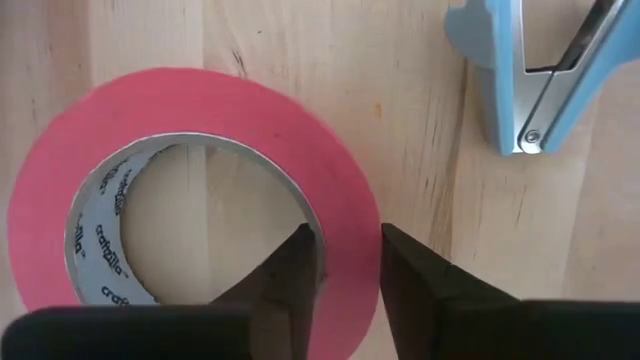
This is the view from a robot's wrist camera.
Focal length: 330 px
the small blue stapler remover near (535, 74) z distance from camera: 0.095 meters.
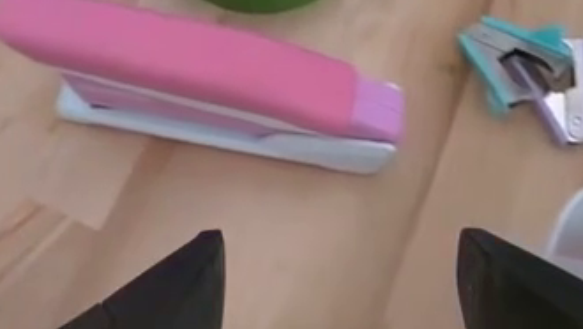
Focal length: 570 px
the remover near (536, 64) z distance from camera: 0.290 meters.
